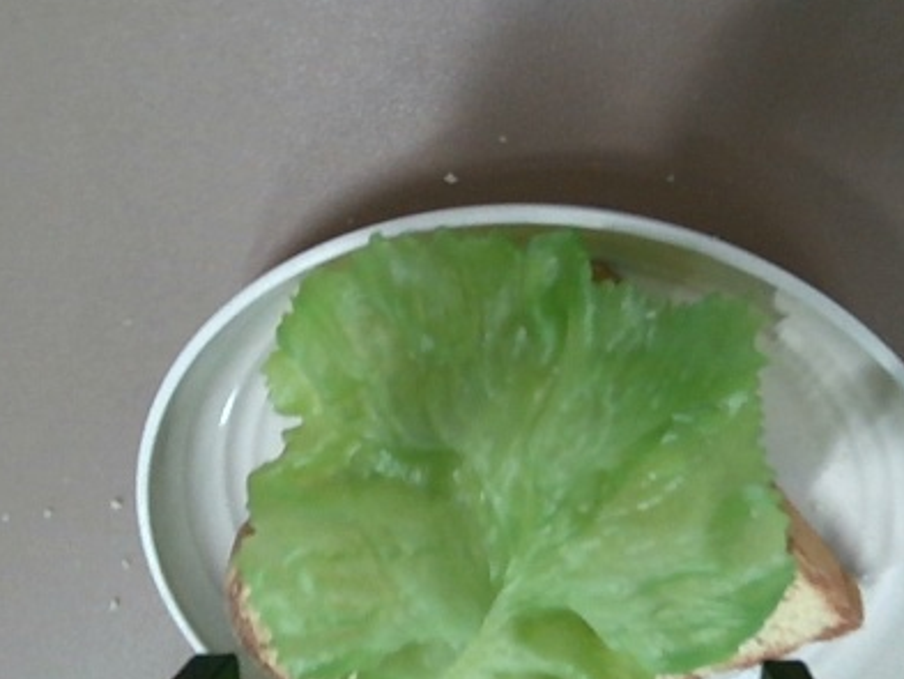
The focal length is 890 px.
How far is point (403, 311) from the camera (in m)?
0.15
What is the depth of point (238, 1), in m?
0.18
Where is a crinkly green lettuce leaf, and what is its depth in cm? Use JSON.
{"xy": [514, 507], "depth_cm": 14.7}
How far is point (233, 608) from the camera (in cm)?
24.0
